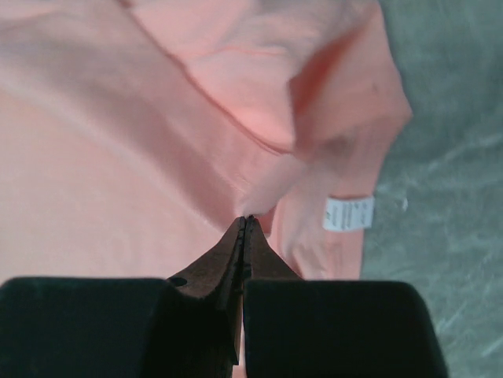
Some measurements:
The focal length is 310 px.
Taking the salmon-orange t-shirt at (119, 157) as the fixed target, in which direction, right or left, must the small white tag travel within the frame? left
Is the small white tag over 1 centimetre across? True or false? True
